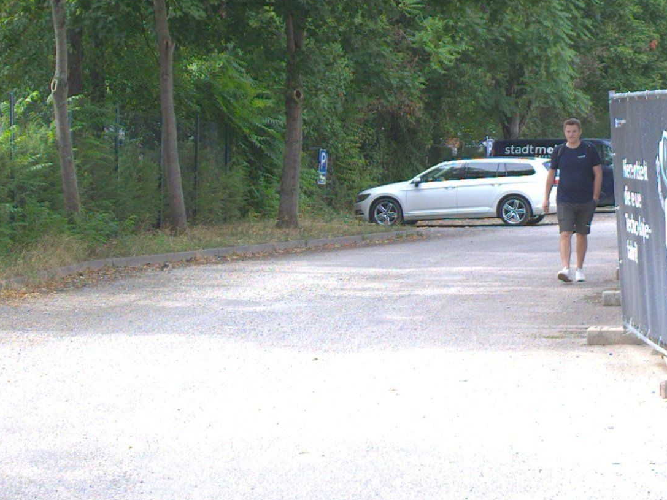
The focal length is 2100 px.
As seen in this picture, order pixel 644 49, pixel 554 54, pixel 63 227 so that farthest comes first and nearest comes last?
1. pixel 644 49
2. pixel 554 54
3. pixel 63 227

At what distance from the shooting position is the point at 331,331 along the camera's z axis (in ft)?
59.2

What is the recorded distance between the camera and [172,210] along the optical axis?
33736 mm

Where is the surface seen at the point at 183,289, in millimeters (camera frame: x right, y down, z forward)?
(-1611, 420, 22584)

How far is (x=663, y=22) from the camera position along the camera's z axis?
6723cm

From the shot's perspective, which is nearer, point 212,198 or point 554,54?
point 212,198

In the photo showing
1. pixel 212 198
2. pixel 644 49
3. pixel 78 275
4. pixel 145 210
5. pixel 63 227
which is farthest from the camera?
pixel 644 49

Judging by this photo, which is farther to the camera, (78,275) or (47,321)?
(78,275)

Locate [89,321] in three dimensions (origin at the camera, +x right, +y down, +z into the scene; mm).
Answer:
(-2198, 638, 18969)

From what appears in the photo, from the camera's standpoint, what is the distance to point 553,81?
54.4 meters

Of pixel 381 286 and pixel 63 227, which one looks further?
pixel 63 227

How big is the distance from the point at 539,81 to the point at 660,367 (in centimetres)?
4271

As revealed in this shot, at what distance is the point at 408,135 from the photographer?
174ft

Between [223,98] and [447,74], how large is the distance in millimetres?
11646

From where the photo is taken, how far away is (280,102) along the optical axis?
4076cm

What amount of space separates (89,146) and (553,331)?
34.0ft

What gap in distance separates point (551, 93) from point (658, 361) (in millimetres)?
38371

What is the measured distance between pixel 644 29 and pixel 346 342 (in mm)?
51296

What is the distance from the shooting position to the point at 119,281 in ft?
76.8

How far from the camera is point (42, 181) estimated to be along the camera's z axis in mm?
26801

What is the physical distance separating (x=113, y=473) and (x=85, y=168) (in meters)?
16.6

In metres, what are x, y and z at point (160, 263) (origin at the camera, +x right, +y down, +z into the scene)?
(-2.20, 0.17, 26.76)

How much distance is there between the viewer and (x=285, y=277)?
79.9 feet
